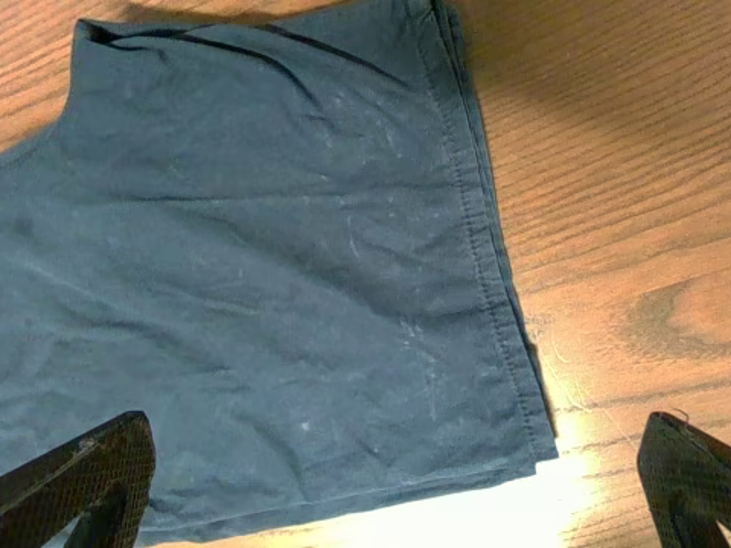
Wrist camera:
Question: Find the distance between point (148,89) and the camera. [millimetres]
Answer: ~314 millimetres

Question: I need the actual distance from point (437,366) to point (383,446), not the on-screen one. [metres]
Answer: ~0.061 metres

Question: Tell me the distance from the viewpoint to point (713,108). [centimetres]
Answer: ~23.4 centimetres

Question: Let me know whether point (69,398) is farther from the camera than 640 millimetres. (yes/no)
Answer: No

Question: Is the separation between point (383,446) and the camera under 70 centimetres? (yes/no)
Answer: Yes

